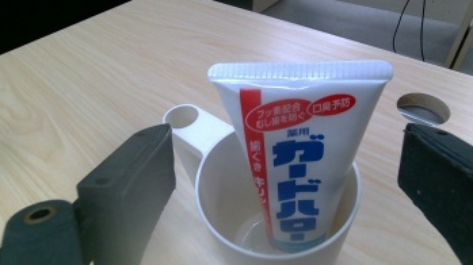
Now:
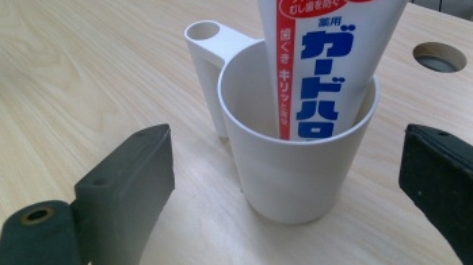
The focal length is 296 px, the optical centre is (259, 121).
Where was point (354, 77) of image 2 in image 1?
[330, 178]
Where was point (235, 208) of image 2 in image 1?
out of view
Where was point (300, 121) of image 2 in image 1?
[281, 219]
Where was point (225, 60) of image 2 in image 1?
[203, 153]
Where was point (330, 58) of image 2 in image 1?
[303, 163]
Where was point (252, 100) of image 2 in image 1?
[235, 183]
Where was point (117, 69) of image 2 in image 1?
[101, 134]
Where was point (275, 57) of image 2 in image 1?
[249, 165]
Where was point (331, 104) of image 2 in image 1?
[310, 202]
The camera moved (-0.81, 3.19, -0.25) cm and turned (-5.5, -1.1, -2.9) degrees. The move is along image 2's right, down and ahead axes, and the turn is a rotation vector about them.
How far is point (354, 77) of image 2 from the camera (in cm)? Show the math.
Match in image 1: (330, 178)
Lens distortion: small
Corrected for the turn = (330, 178) rotated by (5.5, 1.1, 2.9) degrees = (333, 153)
Parallax in y = 153 - 77 = 76 px
Pixels from centre = 153 - 121 = 32 px
Depth = (focal length × move down - pixels from centre × move ahead) / parallax = (296 × 3.19 - 32 × (-0.25)) / 76 = (944.24 - (-8)) / 76 = 952.24 / 76 = 12.5 cm
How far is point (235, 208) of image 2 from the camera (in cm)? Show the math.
Match in image 1: out of view, so can't triangulate
Depth by eye ≈ 20.4 cm
